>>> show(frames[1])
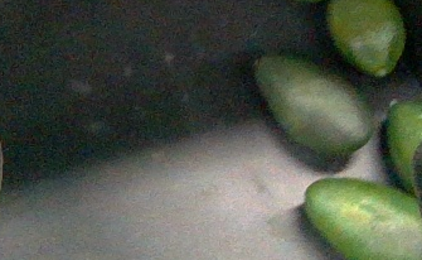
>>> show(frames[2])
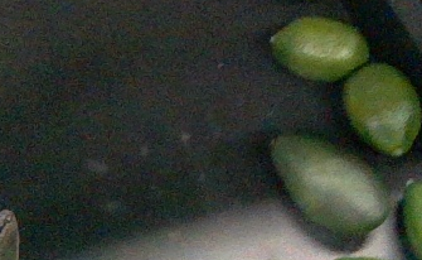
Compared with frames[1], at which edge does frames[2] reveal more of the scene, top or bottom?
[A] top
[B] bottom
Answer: [A]
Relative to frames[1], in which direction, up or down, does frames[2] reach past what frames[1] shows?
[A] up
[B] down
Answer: [A]
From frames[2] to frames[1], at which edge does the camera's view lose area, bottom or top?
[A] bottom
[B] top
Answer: [B]
